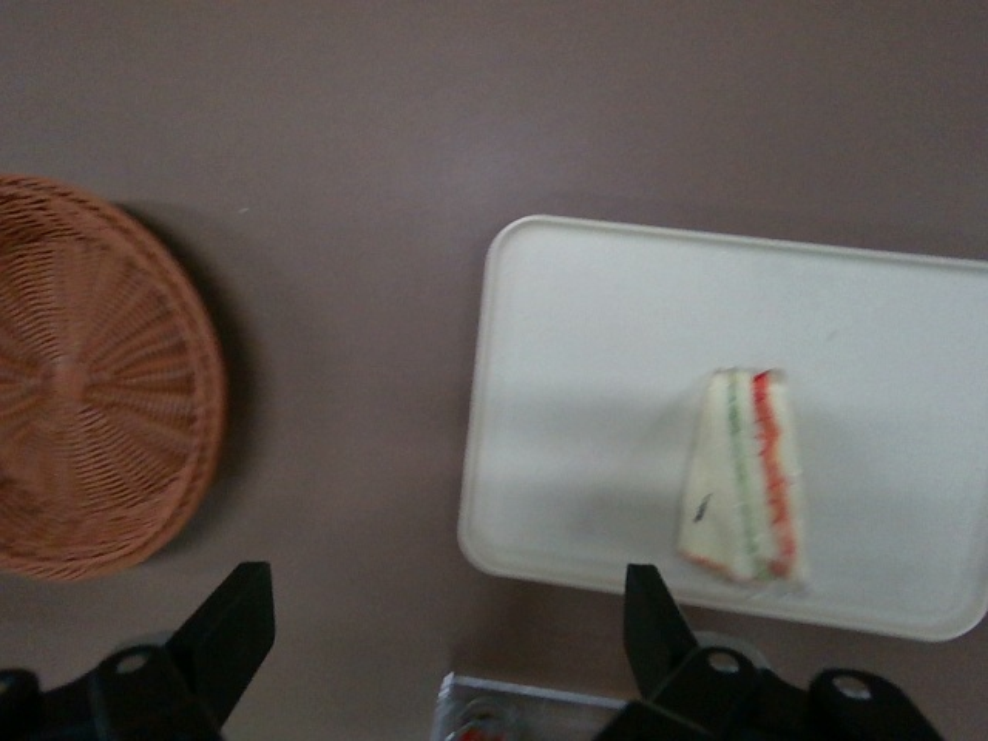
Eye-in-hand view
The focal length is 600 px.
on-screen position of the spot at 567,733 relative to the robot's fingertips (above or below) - below
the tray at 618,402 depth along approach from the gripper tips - 0.27 metres
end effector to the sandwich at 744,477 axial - 0.25 metres
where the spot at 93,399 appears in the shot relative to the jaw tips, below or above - above
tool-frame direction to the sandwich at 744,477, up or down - down
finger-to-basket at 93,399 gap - 0.42 metres
